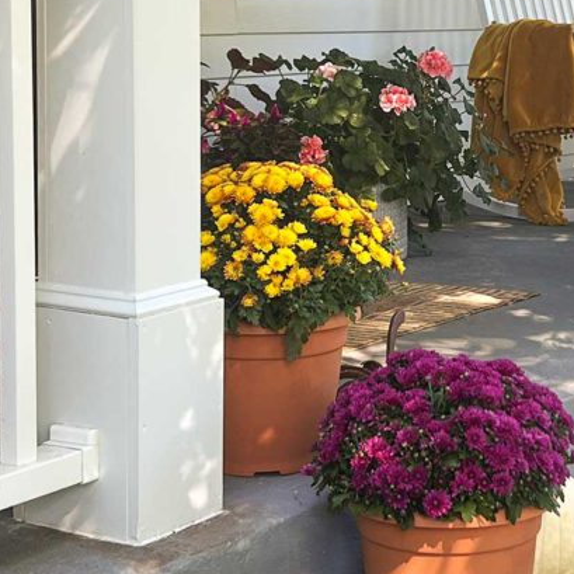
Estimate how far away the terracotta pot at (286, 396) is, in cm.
243.4
